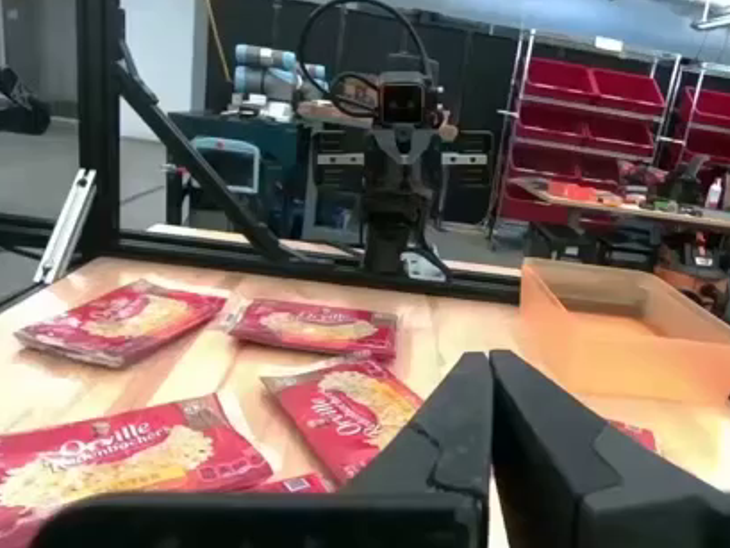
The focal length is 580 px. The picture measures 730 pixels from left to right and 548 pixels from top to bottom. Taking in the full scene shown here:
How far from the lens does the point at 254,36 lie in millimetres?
4628

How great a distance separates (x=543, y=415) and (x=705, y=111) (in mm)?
4905

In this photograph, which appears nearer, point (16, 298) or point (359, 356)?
point (359, 356)

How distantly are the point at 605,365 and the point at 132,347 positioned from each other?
0.413m

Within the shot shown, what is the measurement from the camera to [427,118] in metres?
0.590

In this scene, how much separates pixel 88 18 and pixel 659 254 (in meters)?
3.108

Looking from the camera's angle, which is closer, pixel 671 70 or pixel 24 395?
pixel 24 395

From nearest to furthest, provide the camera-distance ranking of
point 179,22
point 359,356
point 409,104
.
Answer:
point 359,356 < point 409,104 < point 179,22

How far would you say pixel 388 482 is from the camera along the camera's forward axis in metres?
0.059

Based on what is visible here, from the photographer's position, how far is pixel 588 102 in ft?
12.345

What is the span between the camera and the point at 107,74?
0.686 metres

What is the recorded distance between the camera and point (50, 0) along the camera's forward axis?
5.125 m

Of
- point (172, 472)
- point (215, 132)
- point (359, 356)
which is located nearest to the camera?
point (172, 472)

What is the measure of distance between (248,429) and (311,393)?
0.056 meters

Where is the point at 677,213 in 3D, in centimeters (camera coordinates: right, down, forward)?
(173.8, -33.8, 302.2)

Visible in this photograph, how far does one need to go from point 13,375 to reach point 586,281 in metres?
0.636

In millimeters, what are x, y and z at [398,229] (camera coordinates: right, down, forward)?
(46, -58, 754)

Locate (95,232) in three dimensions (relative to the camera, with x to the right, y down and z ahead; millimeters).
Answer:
(-328, -50, 743)

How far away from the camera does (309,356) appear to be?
54.8 cm

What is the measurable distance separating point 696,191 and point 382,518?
386.2cm

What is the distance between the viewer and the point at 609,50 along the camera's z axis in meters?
4.312

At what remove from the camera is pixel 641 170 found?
338.4cm
